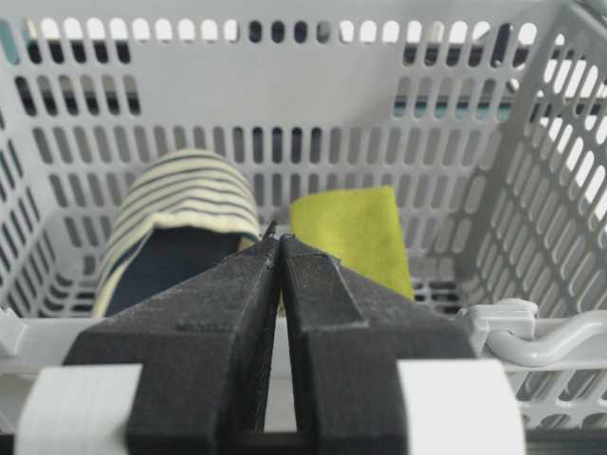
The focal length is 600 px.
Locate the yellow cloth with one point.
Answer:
(356,232)

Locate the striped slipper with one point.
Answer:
(175,223)

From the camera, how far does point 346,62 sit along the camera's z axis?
0.39m

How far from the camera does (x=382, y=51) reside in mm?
390

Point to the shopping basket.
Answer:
(285, 114)

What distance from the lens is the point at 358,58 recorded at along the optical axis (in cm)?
39.2
